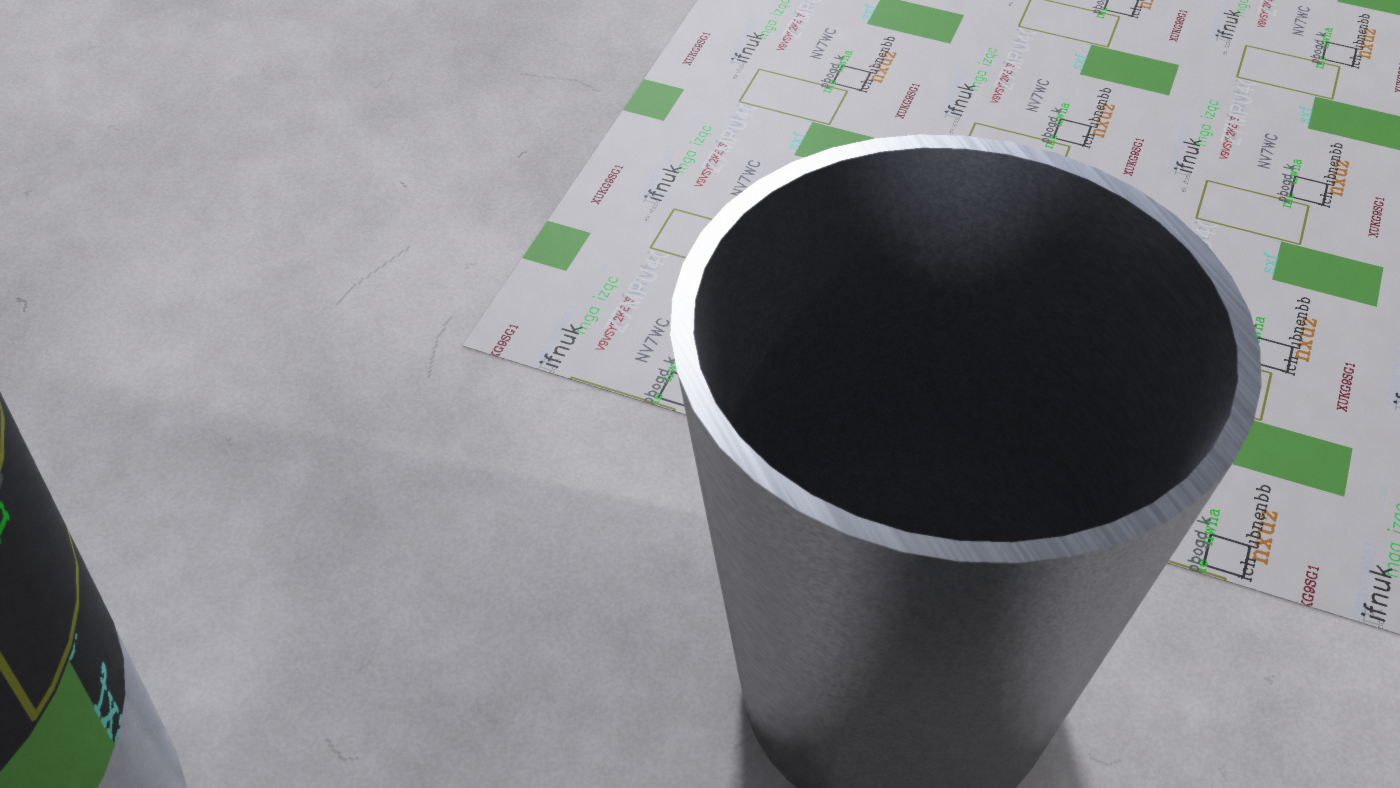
Q1. which one is more distant the surface at (434, 587) or the surface at (132, 729)
A1. The surface at (434, 587) is the farther one.

Q2. Give me the depth of the surface at (1174, 121). I need it in meters.
A2. The surface at (1174, 121) sits about 0.387 metres away.

Q3. Report the depth value at the cup at pixel (952, 417). I need it in meters.
A3. Looks like 0.273 metres.

Q4. please estimate depth for the surface at (23, 743)
I need it in meters.
A4. Somewhere near 0.206 metres.

